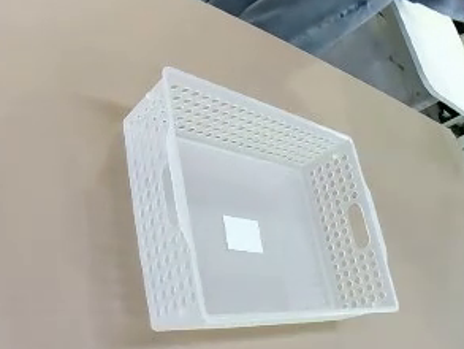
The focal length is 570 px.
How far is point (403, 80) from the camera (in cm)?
364.2
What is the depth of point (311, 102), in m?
0.777
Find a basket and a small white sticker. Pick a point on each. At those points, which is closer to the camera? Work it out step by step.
Basket: pixel (160, 229), depth ≈ 43.4 cm
Small white sticker: pixel (244, 233), depth ≈ 57.3 cm
Compare the depths: 43.4 < 57.3
Closer to the camera: basket
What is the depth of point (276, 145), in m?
0.628
